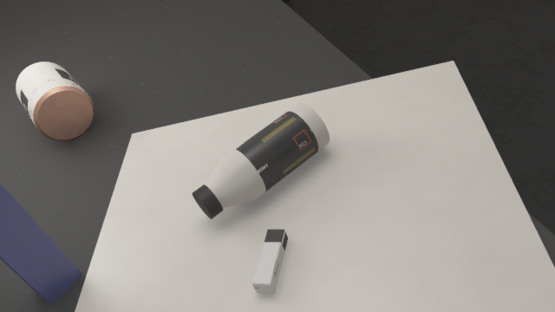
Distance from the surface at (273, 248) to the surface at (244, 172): 7.6 centimeters
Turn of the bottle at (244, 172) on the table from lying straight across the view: 38°
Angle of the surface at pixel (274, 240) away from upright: 90°
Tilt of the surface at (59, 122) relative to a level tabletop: 90°
